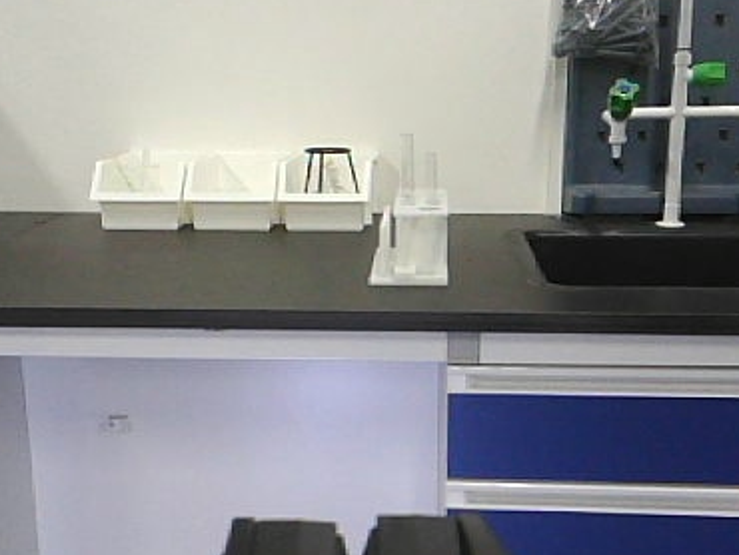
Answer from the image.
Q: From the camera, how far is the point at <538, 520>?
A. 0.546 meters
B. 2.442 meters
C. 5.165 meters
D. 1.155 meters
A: D.
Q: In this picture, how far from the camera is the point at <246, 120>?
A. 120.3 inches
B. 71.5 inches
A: B.
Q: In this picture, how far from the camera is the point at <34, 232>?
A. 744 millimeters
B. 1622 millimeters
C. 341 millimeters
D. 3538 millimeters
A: B.
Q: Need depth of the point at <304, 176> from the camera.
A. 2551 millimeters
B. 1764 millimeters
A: B.
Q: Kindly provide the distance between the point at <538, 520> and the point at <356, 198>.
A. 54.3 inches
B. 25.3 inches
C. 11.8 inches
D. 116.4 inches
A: B.
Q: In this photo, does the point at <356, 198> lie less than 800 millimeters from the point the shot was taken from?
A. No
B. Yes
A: A.
